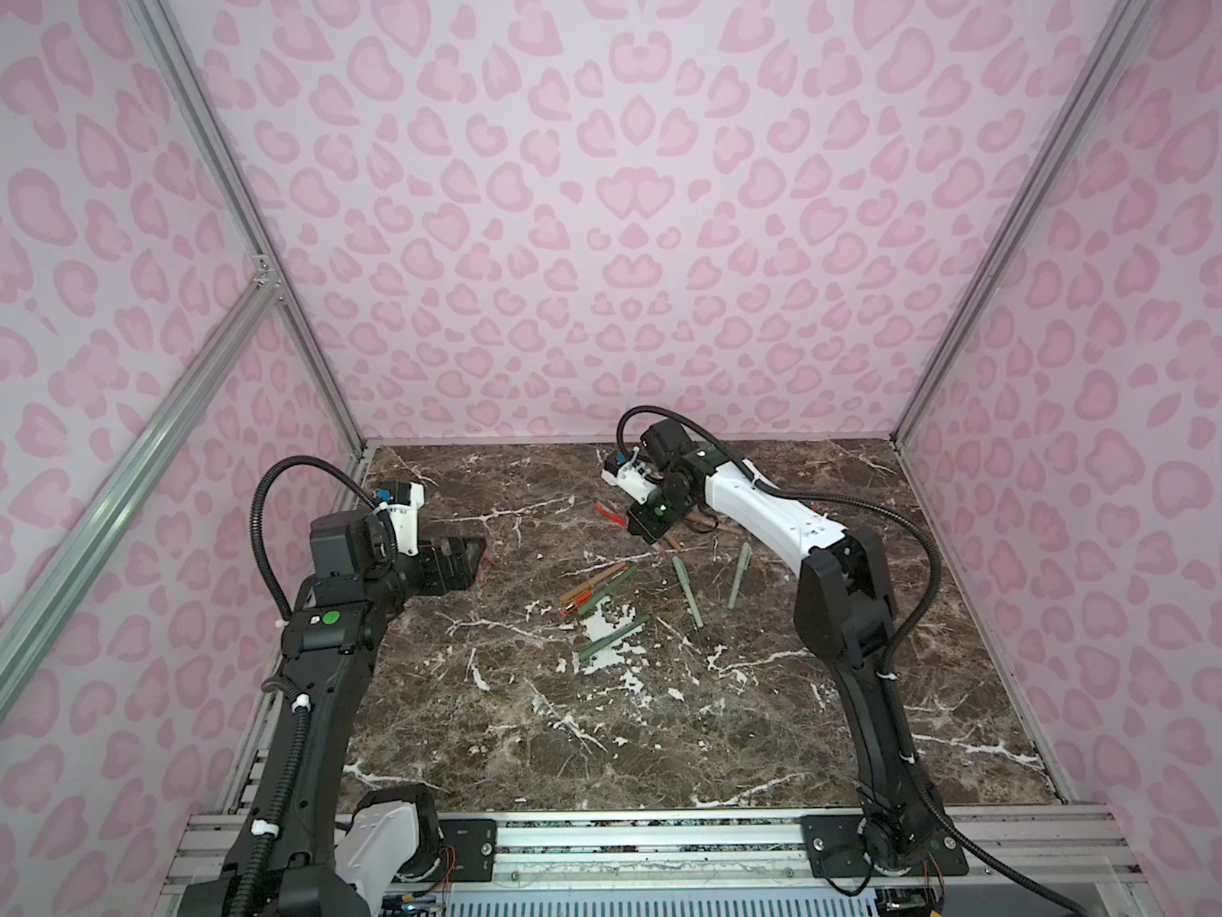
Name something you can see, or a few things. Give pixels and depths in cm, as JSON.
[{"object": "red pen in cluster", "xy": [569, 609], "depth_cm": 97.0}, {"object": "green pen in cluster", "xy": [606, 589], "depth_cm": 99.5}, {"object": "green pen", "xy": [680, 565], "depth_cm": 102.2}, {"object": "brown pen in cluster", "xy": [622, 567], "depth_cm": 102.6}, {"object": "green pen front", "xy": [643, 620], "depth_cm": 96.0}]
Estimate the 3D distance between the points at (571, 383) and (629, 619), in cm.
48.7
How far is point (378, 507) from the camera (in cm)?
66.0
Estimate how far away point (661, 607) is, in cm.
98.0
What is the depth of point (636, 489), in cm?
89.8
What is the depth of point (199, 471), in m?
0.81
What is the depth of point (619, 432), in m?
0.84
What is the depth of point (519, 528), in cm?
109.2
